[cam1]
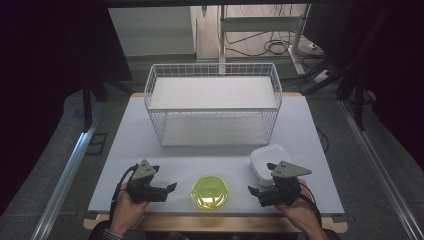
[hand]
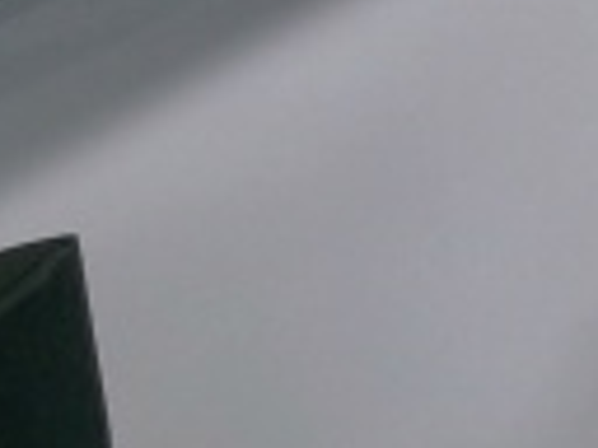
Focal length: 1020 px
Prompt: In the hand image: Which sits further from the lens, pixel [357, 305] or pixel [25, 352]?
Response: pixel [357, 305]

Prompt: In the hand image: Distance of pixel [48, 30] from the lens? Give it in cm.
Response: 21.6

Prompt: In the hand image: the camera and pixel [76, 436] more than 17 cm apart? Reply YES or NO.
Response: NO

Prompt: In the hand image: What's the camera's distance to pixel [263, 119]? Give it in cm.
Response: 19.8

